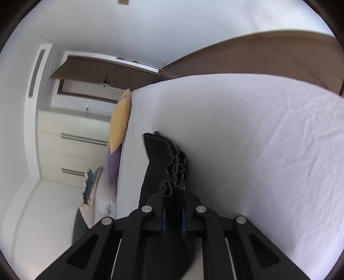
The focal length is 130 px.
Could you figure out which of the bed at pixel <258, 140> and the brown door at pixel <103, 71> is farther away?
brown door

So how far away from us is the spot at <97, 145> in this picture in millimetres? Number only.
2382

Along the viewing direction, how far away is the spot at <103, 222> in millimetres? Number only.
64

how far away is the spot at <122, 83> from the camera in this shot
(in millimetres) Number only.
2219

